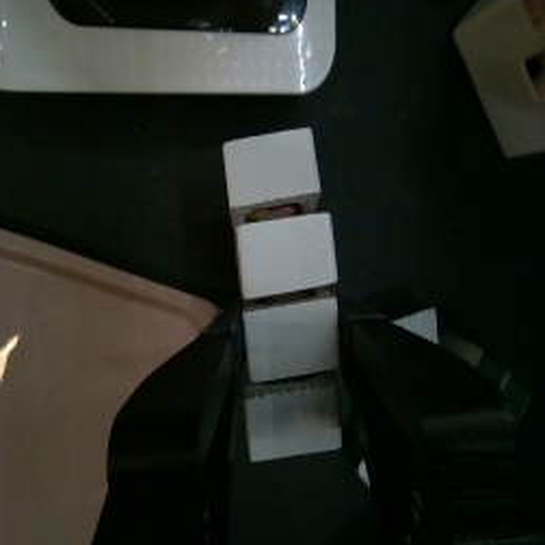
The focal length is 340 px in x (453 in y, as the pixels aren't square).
From where this photo was taken, how far away is the plate at pixel 83,323, in cm? Round it.
Approx. 17 cm
What's the depth to the surface at 411,204, in cm? Round it.
Approx. 20 cm
Measure the surface at 14,254 to the plate at pixel 83,323, straight line. In cm, please. Round it.
Approx. 4 cm
Could you figure out which of the surface at 189,154 and the surface at 230,52 is farther away?
The surface at 189,154
Quick one: the surface at 63,444 or the surface at 308,364, which is farther out from the camera?
The surface at 63,444
Along the viewing direction, how far away is the surface at 14,254, in cm? Round it.
Approx. 16 cm
Give me the depth of the surface at 210,187. In cm, please. Round it.
Approx. 18 cm
For the log: distance between the surface at 411,204 and the surface at 189,154, in cm? Round it.
Approx. 13 cm
